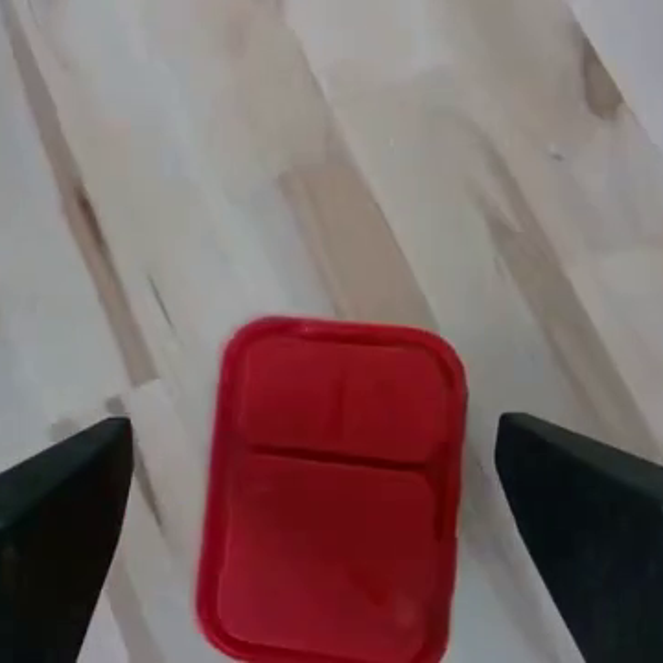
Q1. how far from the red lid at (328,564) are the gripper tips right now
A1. 23 mm, roughly.

